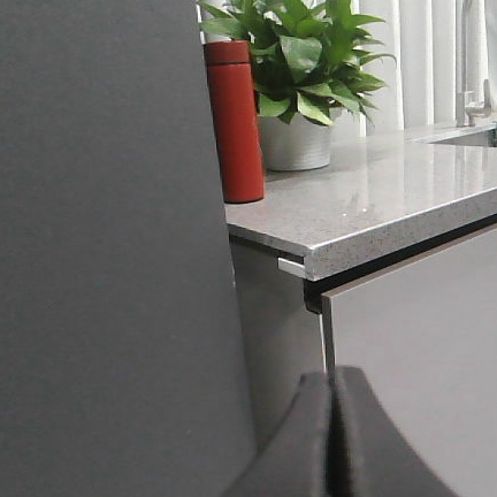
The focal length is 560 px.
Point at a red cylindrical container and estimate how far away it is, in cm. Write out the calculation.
Pixel: (228, 56)
Opposite edges: (225, 41), (245, 201)
Apparent size = sqrt((245 - 225)**2 + (201 - 41)**2) = 161 px
True size ~ 23.2 cm
Depth = focal length * true size / apparent size = 560 * 23.2 / 161 = 80.7 cm
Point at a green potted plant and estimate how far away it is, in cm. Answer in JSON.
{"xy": [310, 53], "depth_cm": 95.2}
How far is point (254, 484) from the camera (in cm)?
7.3
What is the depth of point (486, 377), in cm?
96.8
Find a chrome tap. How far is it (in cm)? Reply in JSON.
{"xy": [468, 108], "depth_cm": 156.5}
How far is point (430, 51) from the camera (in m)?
1.586
